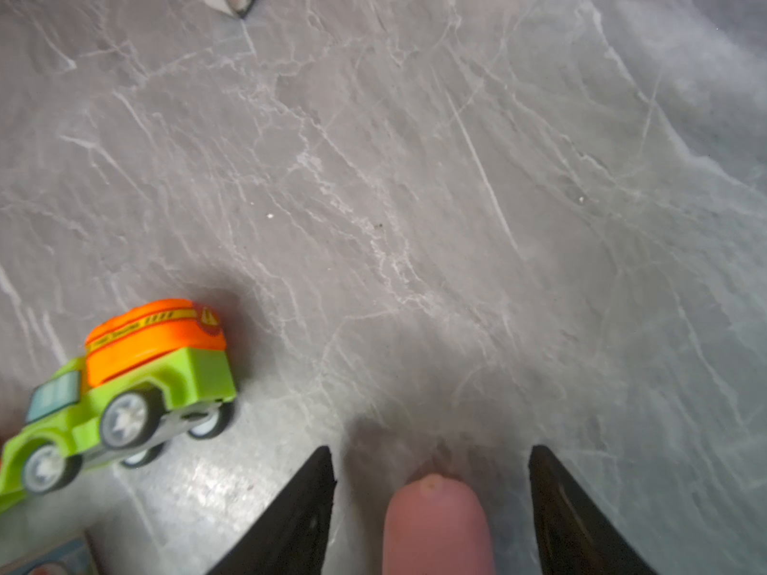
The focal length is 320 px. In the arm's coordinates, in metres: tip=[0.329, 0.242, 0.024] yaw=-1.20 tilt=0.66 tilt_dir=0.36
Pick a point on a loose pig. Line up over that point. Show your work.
Loose pig: at (435, 523)
Spot straight below the gripper: (434, 453)
Offset right in the image ~ 0.000 m
Offset up in the image ~ -0.009 m
Image right, in the arm's axes = (cos(yaw), sin(yaw)) = (cos(-1.20), sin(-1.20)) = (0.362, -0.932)
Image up, in the arm's axes = (-sin(yaw), cos(yaw)) = (0.932, 0.362)
Move = offset right * image right + offset up * image up = 0.000 * (0.362, -0.932) + (-0.009) * (0.932, 0.362) = (-0.008, -0.003) m
New position = tip + move = (0.329, 0.242) + (-0.008, -0.003) = (0.321, 0.239) m
Distance to move = sqrt((-0.008)**2 + (-0.003)**2) = 0.009 m
Lined up before moving (within 0.02 m)? 0.009 < 0.02, so yes
